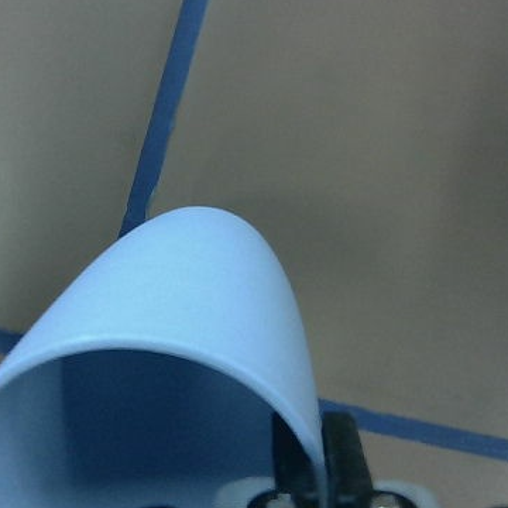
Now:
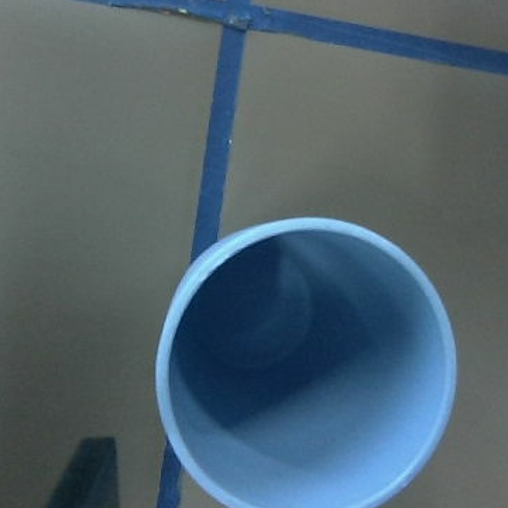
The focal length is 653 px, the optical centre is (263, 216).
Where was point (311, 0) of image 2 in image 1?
out of view
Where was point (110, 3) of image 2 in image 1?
out of view
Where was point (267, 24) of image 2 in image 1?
out of view
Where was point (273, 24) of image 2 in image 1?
out of view
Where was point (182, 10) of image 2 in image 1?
out of view
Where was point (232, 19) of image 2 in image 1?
out of view
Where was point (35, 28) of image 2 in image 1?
out of view
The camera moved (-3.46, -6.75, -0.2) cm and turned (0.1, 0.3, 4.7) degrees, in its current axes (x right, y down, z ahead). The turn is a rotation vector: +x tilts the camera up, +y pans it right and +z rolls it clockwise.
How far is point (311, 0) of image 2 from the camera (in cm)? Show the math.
Same point in image 1: out of view, so can't triangulate
Depth by eye ~ 28.4 cm
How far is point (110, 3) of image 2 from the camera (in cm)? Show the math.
Same point in image 1: out of view, so can't triangulate
Depth by eye ~ 27.2 cm
